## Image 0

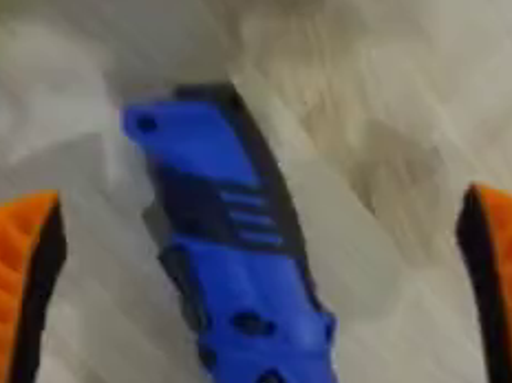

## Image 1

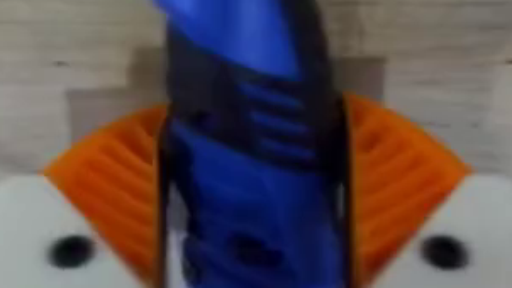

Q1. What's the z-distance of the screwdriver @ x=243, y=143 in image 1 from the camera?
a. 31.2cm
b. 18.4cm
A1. b

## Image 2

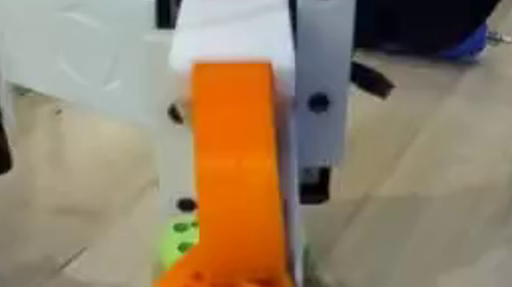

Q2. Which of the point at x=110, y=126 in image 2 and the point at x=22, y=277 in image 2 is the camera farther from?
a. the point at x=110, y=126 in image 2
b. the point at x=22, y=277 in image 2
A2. a

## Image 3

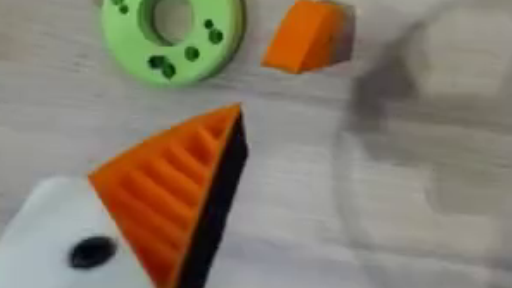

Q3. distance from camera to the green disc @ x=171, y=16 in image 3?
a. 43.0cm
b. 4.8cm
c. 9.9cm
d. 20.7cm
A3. a

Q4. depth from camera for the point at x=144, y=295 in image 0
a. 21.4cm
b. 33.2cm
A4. b

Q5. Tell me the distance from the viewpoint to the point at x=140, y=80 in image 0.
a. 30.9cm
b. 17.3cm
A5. a

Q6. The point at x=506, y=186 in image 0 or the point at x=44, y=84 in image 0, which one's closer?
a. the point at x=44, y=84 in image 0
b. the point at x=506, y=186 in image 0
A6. a

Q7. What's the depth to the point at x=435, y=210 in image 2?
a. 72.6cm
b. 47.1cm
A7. b

